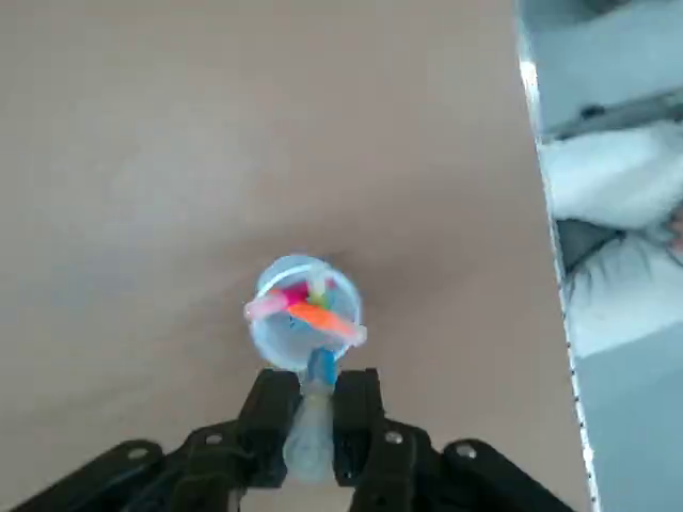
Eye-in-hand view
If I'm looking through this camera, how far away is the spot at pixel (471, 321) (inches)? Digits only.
18.9
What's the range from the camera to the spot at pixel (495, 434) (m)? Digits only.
0.512
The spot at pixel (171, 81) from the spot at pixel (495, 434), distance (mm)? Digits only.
534
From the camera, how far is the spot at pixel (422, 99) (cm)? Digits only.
42.7
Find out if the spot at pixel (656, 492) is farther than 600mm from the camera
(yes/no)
yes
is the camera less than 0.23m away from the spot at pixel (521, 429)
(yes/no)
no
